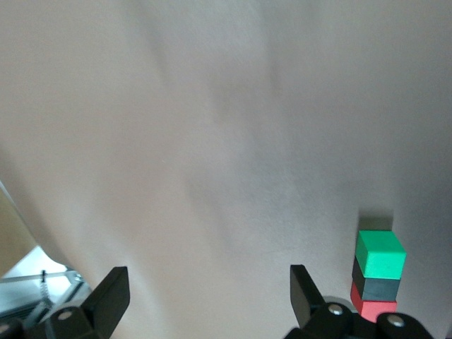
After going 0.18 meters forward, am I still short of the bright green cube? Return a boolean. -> False
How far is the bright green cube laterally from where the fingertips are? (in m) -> right: 0.155
